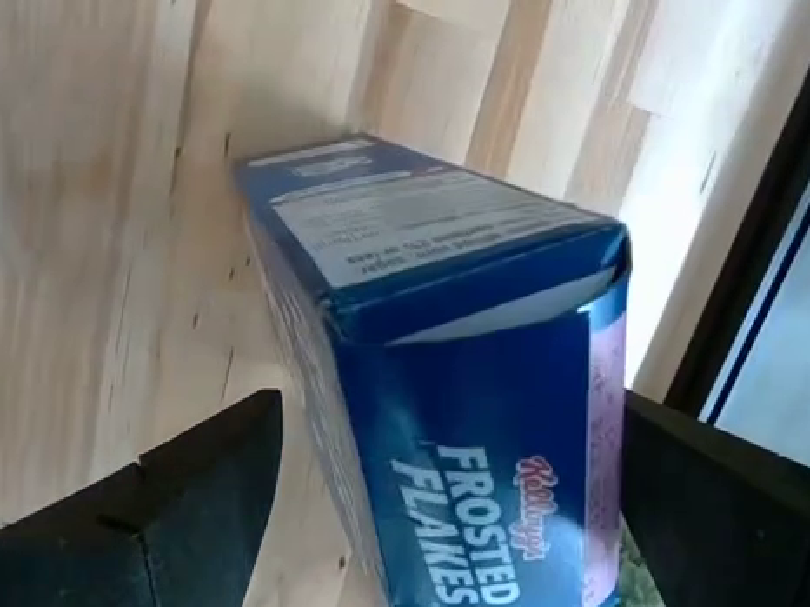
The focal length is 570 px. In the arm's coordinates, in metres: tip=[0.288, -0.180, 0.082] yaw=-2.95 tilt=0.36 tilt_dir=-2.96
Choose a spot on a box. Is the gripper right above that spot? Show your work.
Box: pixel (445, 279)
Going straight down, the gripper lands at: (447, 410)
Offset right in the picture: about -0.014 m
Offset up in the picture: about 0.035 m
Picture right, in the arm's axes = (cos(yaw), sin(yaw)) = (cos(-2.95), sin(-2.95)) = (-0.982, -0.190)
Picture up, in the arm's axes = (-sin(yaw), cos(yaw)) = (0.190, -0.982)
Move = offset right * picture right + offset up * picture up = -0.014 * (-0.982, -0.190) + 0.035 * (0.190, -0.982) = (0.020, -0.032) m
Target = tip + move = (0.288, -0.180) + (0.020, -0.032) = (0.308, -0.212) m
Distance to move = sqrt(0.020^2 + (-0.032)^2) = 0.038 m
Lined up (within 0.02 m)? 0.038 >= 0.02, so no
